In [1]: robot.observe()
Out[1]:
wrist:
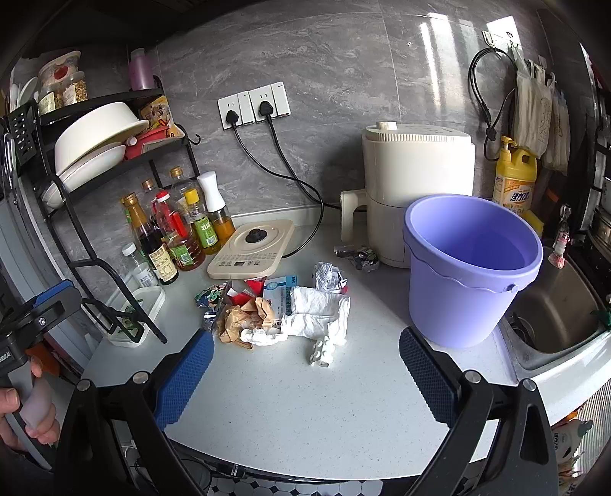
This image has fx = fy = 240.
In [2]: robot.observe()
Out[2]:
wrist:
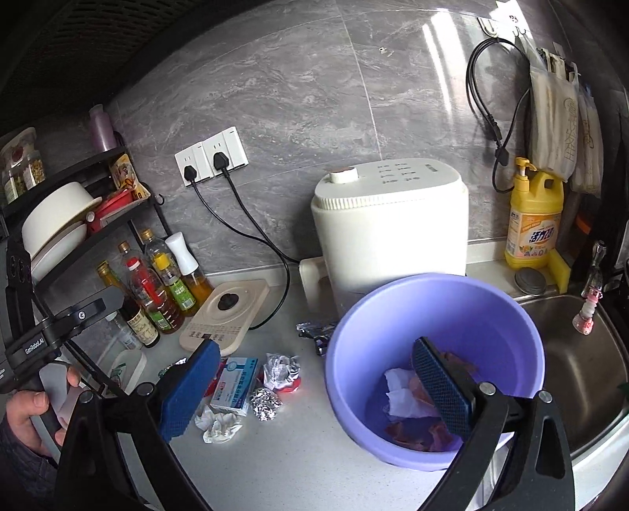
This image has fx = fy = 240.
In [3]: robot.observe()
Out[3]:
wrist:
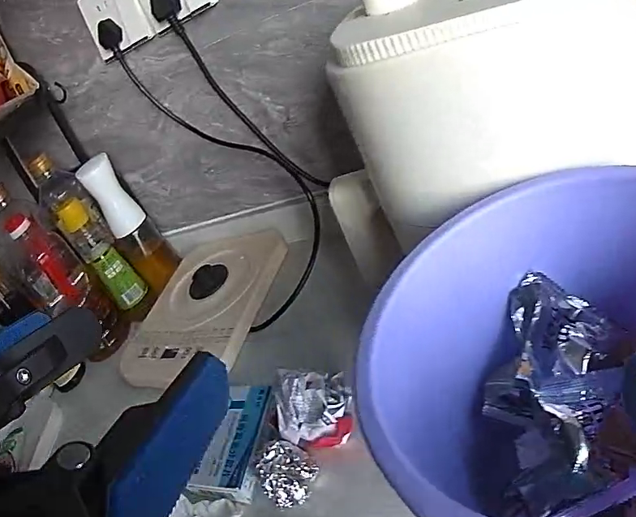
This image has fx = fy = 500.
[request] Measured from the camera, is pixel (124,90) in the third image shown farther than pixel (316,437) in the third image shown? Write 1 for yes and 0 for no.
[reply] 1
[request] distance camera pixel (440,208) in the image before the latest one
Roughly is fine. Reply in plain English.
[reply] 220 mm from the camera.
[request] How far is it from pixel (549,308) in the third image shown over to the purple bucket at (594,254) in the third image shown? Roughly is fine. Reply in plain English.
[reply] Around 40 mm, point to point.
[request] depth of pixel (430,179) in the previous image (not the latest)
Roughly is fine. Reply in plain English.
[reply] The camera is 238 mm from pixel (430,179) in the previous image (not the latest).
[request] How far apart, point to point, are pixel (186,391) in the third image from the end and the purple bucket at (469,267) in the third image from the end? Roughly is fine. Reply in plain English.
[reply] roughly 230 mm
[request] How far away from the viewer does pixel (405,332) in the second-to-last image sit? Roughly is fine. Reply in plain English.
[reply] Depth: 273 mm.
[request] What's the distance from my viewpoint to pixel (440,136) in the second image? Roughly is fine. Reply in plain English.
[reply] It's about 356 mm away.
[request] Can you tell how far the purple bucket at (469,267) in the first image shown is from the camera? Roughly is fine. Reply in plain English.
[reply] I'd estimate 179 mm.
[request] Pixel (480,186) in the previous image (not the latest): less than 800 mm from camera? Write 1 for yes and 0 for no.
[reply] 1
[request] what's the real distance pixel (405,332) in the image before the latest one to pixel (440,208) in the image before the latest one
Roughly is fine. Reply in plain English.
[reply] They're about 151 mm apart.
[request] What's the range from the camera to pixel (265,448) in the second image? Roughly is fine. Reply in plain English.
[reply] Approximately 270 mm.
